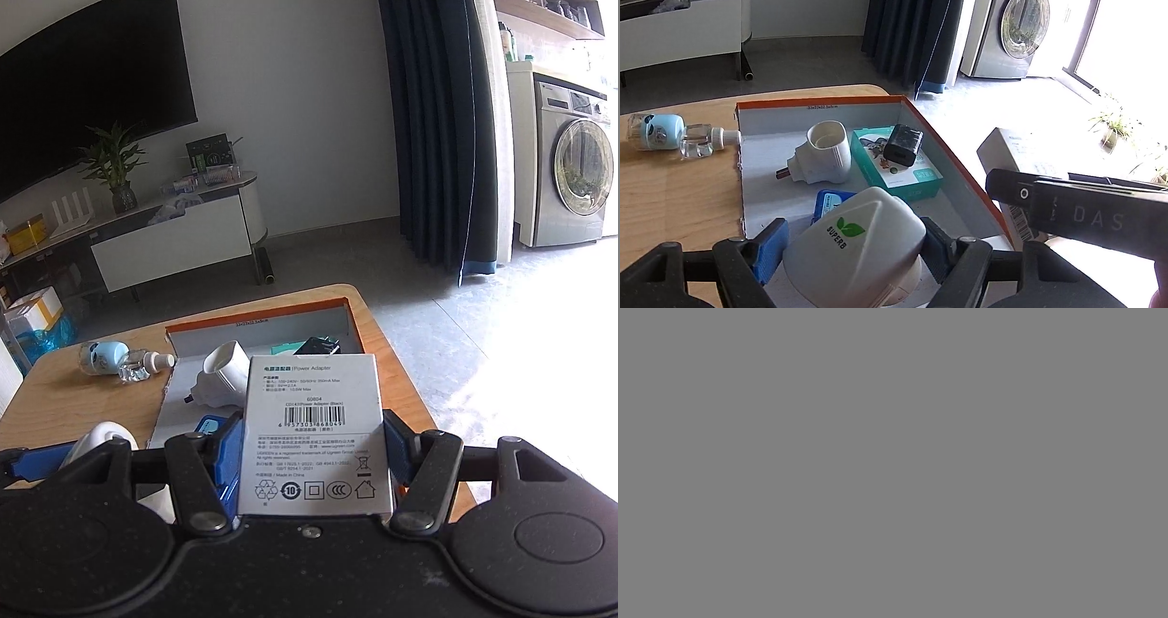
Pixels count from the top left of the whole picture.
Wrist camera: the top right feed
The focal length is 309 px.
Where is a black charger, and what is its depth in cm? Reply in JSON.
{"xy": [902, 145], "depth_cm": 30.9}
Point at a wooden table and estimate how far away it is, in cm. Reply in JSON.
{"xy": [628, 202], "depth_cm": 26.1}
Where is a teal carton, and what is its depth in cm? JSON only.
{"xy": [895, 170], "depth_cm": 30.9}
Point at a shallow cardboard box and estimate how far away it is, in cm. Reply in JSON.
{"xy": [931, 156], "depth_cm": 35.1}
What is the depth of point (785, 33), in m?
1.56
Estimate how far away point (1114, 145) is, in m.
1.32
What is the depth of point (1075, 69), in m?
2.06
